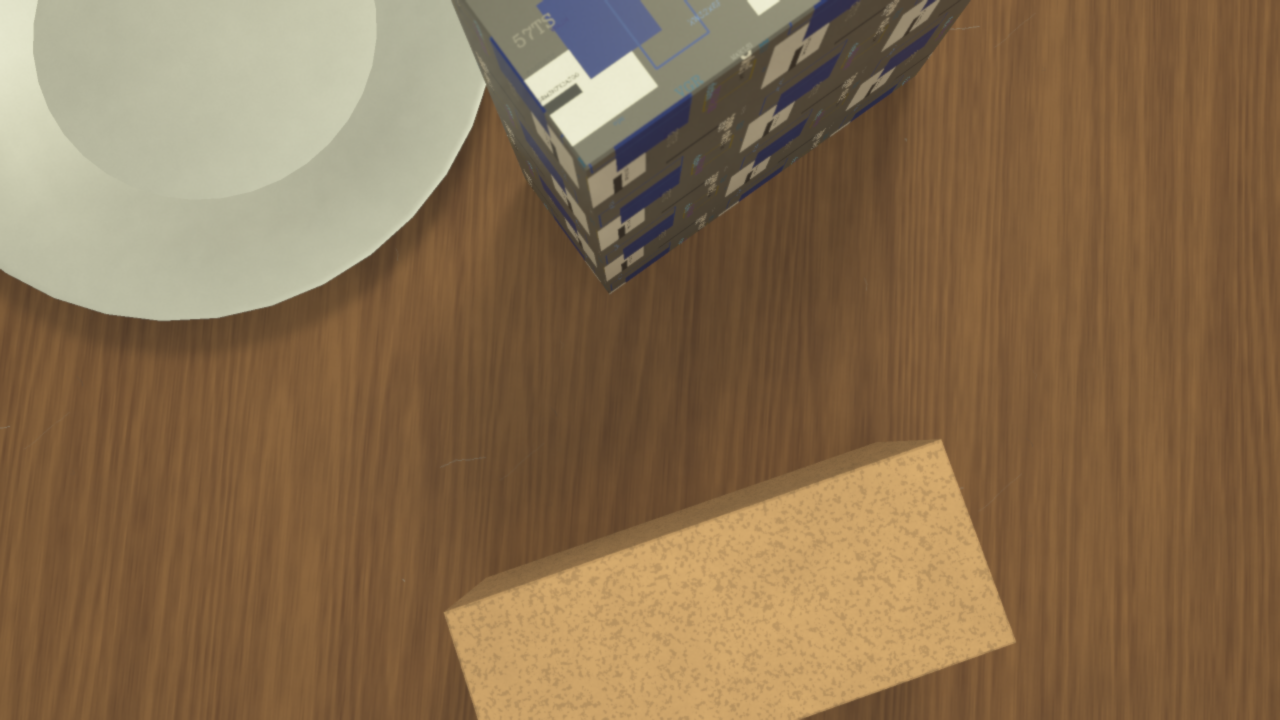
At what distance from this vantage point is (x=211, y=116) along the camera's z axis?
454mm

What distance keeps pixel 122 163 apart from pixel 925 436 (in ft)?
1.24

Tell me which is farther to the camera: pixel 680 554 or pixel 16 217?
pixel 16 217

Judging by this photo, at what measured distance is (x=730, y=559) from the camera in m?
0.34

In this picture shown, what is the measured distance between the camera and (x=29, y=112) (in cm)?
45.2

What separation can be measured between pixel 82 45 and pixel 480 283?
211 mm

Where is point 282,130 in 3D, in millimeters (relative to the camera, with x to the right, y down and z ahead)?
(-160, -103, 453)

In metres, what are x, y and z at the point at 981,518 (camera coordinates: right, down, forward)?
(0.149, 0.069, 0.442)

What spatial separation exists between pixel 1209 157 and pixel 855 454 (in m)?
0.22

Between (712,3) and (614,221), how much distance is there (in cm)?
8.7

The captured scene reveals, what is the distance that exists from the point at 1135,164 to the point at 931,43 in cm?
12.1

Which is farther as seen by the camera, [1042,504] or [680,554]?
[1042,504]

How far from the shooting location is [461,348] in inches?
17.65

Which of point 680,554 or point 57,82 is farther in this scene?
point 57,82

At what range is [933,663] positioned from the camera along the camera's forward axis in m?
0.34

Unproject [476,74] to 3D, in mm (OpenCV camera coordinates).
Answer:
(-71, -123, 437)

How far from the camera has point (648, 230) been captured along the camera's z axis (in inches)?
14.78

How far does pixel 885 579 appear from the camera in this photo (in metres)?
0.34

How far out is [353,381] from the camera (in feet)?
1.47

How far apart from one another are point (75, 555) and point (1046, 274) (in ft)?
1.46

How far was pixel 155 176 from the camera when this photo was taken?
451 millimetres
